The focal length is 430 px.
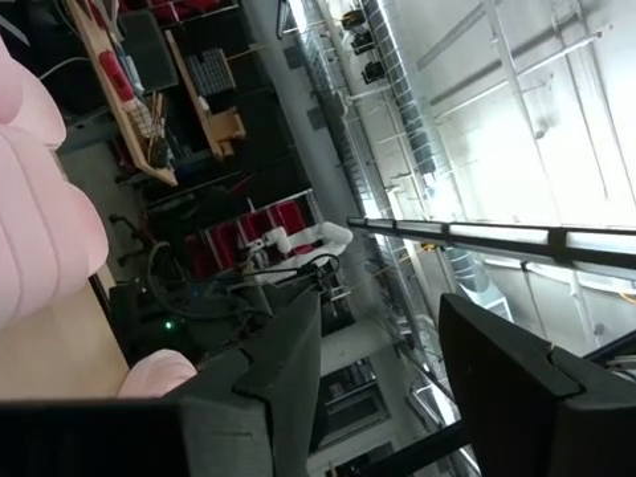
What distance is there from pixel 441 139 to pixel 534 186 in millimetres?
1179

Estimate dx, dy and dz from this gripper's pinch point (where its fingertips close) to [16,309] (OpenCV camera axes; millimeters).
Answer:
(-158, 13, 100)

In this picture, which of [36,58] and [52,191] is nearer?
[52,191]

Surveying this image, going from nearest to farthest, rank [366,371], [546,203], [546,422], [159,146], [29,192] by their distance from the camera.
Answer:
[546,422]
[29,192]
[159,146]
[546,203]
[366,371]

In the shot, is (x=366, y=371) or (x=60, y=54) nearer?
(x=60, y=54)

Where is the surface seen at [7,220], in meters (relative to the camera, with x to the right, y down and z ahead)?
(-0.144, -0.008, 0.206)

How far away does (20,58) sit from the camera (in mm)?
2131

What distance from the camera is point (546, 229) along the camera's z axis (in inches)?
81.38

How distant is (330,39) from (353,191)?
167.7 centimetres

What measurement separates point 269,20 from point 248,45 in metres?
0.401

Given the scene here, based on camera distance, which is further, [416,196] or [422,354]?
[422,354]

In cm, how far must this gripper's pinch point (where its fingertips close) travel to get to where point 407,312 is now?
535.2

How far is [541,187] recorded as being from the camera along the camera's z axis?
120.47 inches

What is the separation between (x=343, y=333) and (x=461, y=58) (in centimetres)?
321.6

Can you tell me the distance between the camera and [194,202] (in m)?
4.119

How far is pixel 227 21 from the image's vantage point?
4.634 meters

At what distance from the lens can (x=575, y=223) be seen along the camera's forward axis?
9.399 feet

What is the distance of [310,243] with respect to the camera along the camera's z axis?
261.7 cm

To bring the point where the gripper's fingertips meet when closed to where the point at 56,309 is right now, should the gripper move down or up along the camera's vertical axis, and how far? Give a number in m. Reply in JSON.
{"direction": "down", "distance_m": 0.030}

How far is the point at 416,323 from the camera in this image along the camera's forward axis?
5.195 m

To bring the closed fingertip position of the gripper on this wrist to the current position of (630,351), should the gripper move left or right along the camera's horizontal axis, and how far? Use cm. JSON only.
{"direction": "right", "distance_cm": 58.7}

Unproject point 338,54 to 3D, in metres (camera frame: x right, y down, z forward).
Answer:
(0.230, -1.986, 4.646)

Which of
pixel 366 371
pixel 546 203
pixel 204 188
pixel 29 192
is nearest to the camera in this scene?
pixel 29 192

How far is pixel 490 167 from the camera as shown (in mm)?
3570

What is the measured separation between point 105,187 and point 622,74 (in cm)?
363.6

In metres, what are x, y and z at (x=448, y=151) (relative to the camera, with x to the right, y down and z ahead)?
(1.272, -0.843, 4.109)

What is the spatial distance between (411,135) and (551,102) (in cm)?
163.1
